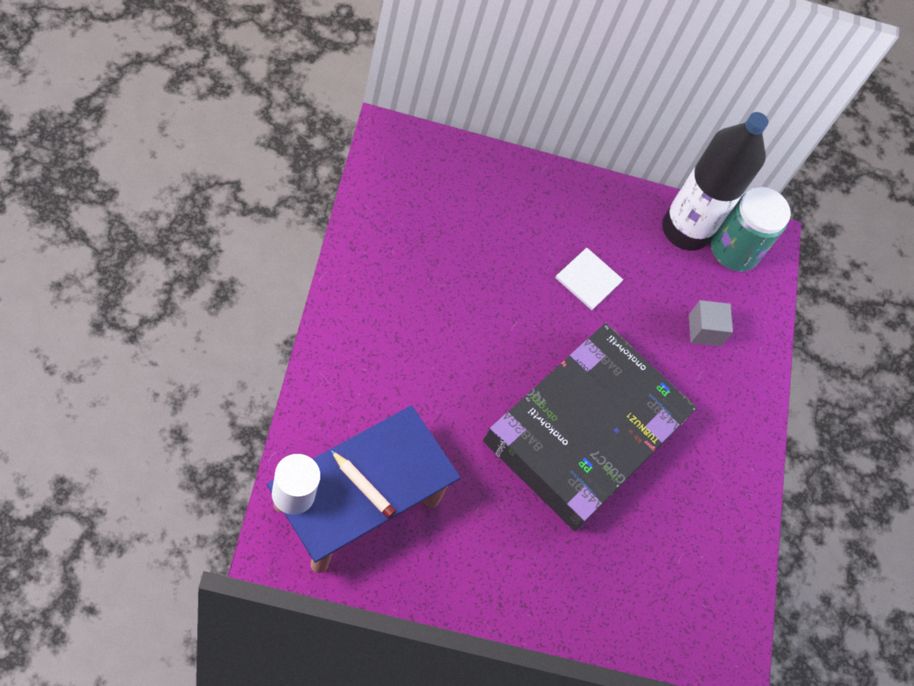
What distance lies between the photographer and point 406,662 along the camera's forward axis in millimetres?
1504

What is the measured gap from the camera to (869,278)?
10.890 feet

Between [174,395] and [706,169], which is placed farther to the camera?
[174,395]

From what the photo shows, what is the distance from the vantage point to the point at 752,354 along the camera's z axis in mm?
2066

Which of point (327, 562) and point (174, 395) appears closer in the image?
point (327, 562)

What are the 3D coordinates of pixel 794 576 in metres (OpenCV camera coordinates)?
(0.775, 0.537, 2.899)

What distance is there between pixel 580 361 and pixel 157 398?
1219 mm

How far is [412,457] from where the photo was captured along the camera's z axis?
177.4 cm

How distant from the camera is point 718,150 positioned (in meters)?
1.93

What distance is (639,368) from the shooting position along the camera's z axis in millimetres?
1951

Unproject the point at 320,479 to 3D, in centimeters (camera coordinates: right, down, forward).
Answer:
(-18.8, 18.8, 173.4)

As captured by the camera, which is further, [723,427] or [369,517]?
[723,427]

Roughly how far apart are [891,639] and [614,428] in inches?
53.19

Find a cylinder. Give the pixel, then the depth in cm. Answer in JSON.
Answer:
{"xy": [295, 484], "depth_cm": 164.6}

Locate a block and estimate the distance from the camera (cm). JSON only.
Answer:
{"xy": [711, 323], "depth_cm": 201.4}

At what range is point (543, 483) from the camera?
1844 mm

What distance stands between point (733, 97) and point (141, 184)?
1.50 meters

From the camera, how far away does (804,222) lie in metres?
3.36

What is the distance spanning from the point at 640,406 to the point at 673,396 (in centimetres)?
5.9
